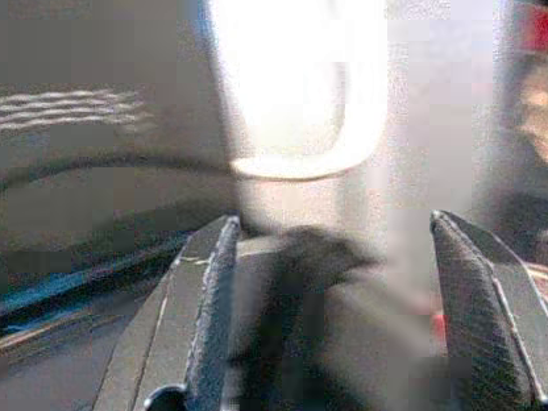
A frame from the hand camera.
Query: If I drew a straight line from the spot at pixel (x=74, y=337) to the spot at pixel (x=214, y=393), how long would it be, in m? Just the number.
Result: 0.366
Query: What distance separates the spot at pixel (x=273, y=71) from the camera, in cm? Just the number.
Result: 70.8
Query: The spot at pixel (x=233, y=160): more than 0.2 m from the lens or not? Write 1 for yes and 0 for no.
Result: 1
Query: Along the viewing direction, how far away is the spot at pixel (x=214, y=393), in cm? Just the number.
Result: 8.3
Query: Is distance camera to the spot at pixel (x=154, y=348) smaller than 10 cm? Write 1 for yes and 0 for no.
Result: 1
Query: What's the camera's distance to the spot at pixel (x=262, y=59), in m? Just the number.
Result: 0.694
